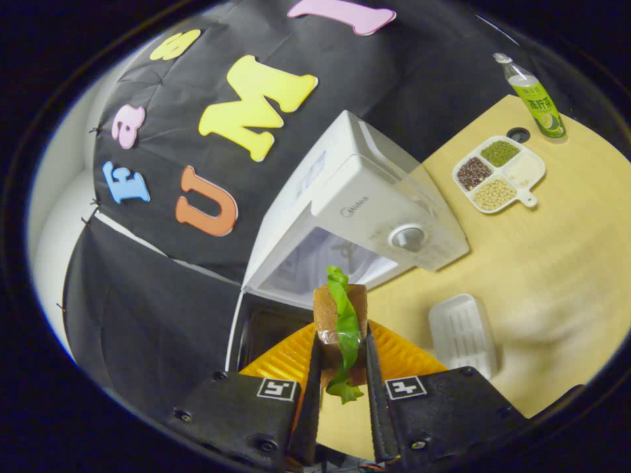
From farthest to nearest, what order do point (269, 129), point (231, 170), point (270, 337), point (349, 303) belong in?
point (231, 170), point (269, 129), point (270, 337), point (349, 303)

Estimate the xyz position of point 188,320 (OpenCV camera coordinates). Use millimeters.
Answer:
(-670, 477, 862)

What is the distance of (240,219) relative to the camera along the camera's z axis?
83.1cm

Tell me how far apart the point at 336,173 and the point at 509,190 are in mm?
298

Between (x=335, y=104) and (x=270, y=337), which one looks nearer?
(x=270, y=337)

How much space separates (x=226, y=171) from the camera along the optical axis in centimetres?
68.4

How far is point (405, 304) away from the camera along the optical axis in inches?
13.88

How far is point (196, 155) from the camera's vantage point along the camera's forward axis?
0.629 metres

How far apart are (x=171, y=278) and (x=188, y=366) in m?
0.644

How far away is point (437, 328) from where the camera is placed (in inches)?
9.94

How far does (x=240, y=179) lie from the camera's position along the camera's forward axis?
2.310ft

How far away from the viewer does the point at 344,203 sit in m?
0.209

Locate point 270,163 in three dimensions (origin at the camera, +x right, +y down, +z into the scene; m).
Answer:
(-0.153, -0.274, 0.650)

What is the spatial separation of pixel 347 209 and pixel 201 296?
0.896 m

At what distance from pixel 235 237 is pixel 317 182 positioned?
2.485 feet

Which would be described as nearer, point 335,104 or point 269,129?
point 335,104

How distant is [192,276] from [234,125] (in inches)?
27.32

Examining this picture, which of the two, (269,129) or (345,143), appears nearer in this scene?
(345,143)

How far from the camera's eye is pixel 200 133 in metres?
0.569

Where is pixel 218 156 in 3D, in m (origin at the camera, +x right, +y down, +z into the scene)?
(-0.346, -0.318, 0.635)

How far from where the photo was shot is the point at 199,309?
848mm

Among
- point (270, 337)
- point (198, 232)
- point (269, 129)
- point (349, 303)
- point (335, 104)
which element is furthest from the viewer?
point (198, 232)

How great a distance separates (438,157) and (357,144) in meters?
0.383
